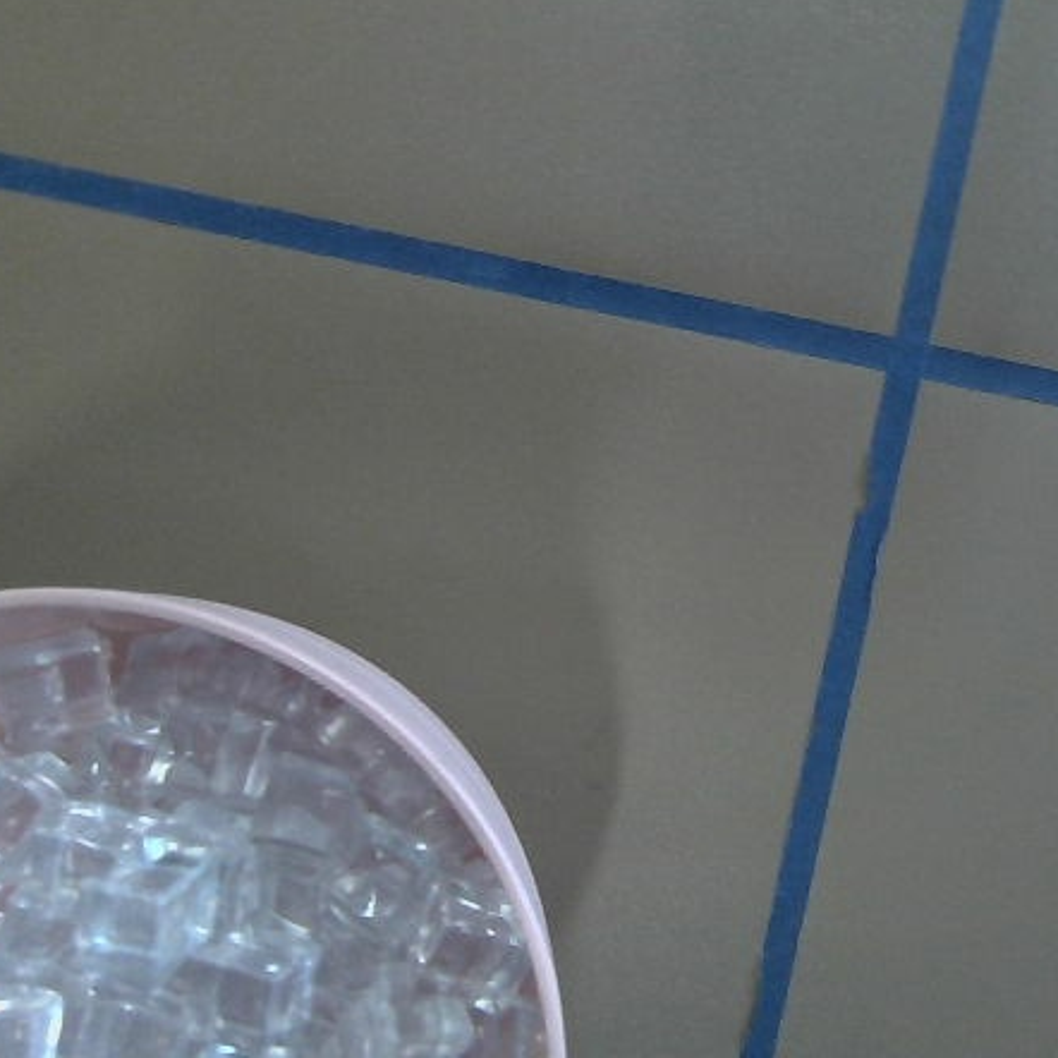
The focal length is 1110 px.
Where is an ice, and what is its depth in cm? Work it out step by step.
Location: (53, 680)
Endpoints: (44, 640), (66, 733)
Span in pixels = sqrt((66 - 44)^2 + (733 - 640)^2) = 96 px
Actual span: about 2.4 cm
Depth = focal length * actual span / span in pixels = 1110 * 2.4 / 96 = 27.8 cm
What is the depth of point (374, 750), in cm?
26.4
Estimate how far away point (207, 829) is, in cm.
26.4
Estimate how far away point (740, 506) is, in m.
0.32
